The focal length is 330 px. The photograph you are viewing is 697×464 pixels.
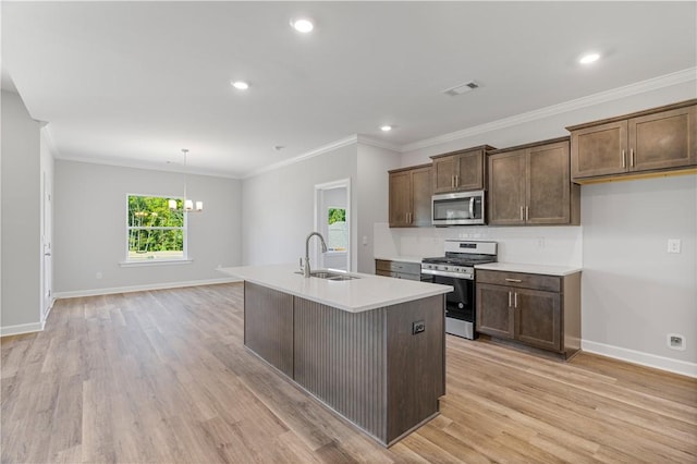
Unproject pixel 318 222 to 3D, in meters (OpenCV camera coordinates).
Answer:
(-0.51, -0.16, 5.59)

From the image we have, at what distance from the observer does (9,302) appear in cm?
399

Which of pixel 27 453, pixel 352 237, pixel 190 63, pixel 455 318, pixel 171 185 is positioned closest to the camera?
pixel 27 453

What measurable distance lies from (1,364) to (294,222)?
411 centimetres

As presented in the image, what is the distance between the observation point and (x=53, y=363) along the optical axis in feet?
10.4

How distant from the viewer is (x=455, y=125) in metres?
4.34

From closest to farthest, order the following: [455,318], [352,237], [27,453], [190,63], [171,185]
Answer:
[27,453]
[190,63]
[455,318]
[352,237]
[171,185]

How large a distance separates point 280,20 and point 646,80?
3.28 metres

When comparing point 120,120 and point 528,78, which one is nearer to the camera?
point 528,78

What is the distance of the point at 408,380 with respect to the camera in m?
2.09

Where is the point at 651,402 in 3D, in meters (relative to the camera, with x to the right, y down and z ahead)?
(2.23, 1.25, 2.43)

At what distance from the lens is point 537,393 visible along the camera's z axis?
2.57m

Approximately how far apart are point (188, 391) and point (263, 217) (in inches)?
199

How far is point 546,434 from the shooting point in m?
2.06

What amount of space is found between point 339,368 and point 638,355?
116 inches

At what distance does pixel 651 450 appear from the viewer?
1904 millimetres

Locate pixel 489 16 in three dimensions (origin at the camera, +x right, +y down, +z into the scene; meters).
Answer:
(0.91, -1.39, 2.14)

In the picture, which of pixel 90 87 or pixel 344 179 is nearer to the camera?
pixel 90 87

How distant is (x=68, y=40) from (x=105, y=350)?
9.65 ft

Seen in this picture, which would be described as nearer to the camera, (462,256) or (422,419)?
(422,419)

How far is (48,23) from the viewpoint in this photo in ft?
7.26

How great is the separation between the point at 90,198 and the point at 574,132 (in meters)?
7.93

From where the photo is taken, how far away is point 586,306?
3.47 metres
